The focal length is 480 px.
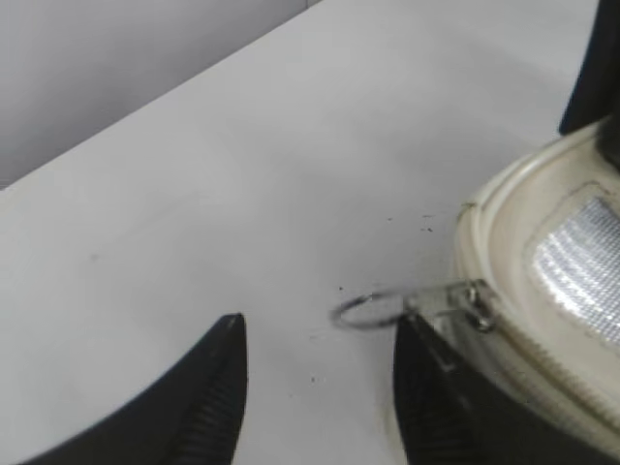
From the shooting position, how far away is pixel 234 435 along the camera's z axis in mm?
105

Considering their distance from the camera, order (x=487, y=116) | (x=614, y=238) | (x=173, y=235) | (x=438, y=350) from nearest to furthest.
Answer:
(x=438, y=350) < (x=614, y=238) < (x=173, y=235) < (x=487, y=116)

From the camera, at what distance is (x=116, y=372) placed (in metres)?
0.242

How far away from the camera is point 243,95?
378mm

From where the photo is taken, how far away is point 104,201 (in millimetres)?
311

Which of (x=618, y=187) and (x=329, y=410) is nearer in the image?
(x=618, y=187)

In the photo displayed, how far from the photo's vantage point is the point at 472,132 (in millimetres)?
350

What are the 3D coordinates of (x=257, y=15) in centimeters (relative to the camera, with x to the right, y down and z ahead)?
(-5.0, -19.1, 45.6)

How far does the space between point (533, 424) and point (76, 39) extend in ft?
1.176

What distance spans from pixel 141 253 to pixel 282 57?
21.4 cm

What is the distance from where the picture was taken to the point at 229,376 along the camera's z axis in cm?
9.8

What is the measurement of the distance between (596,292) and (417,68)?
0.317 m

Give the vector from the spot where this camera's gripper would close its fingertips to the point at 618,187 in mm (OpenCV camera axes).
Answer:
(82, -43, 13)

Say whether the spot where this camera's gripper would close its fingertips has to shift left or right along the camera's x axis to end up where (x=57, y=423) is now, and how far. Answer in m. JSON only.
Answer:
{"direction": "left", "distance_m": 0.122}

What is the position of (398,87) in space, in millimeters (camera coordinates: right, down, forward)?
(71, -103, 382)

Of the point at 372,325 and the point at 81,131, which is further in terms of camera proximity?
the point at 81,131

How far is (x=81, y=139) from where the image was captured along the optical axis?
378mm

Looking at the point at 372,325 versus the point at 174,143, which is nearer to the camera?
the point at 372,325

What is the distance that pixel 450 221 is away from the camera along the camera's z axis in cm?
30.0

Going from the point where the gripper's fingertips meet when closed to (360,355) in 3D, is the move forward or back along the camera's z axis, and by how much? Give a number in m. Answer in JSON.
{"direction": "forward", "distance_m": 0.128}

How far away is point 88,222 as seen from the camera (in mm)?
301

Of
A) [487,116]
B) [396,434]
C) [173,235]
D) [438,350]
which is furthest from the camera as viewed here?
[487,116]

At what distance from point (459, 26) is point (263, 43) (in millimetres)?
178

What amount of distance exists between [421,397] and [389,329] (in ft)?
0.539

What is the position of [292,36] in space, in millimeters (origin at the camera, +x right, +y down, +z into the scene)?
(-16, -162, 429)

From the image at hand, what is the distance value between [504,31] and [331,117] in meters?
0.194

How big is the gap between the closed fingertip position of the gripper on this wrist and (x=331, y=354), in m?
0.133
